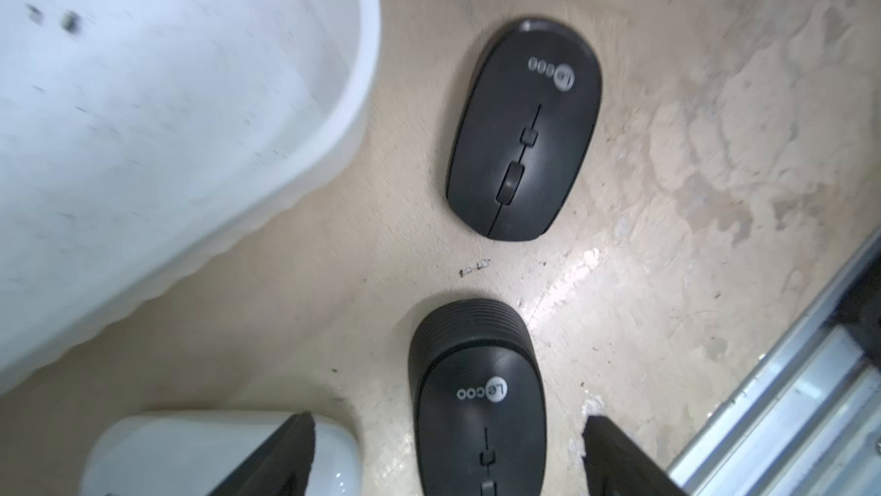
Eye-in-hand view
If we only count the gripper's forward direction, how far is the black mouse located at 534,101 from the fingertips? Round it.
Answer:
7 cm.
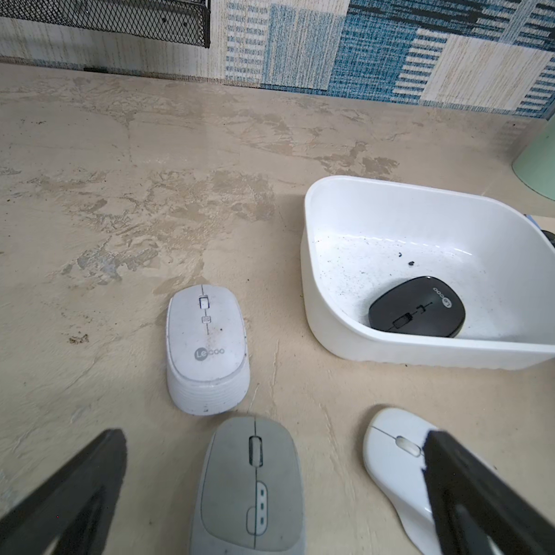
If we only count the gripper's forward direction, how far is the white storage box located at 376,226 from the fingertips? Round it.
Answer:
25 cm.
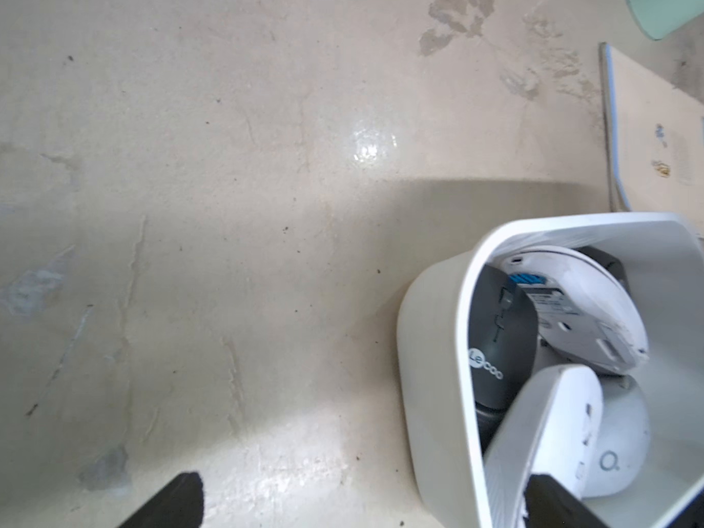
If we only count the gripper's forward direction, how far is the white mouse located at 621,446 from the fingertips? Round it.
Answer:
8 cm.
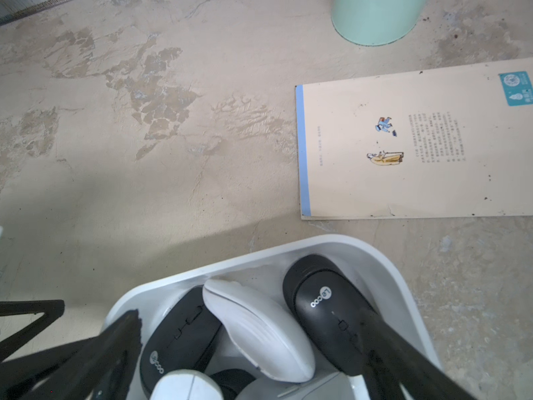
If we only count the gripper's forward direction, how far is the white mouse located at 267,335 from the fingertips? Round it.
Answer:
4 cm.
